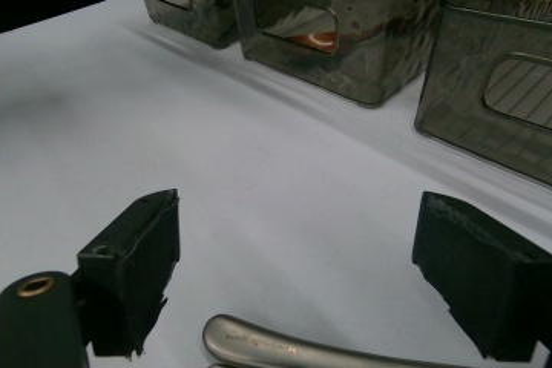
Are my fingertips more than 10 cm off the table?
No
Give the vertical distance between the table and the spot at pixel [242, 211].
It's 0.0 cm up.
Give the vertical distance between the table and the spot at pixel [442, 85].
It's 3.6 cm up.
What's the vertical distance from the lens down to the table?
The camera is at 14.3 cm.
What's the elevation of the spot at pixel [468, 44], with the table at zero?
Its height is 6.1 cm.
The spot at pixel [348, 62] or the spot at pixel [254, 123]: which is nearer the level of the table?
It's the spot at pixel [254, 123].
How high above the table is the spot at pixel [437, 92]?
It's 3.1 cm up.
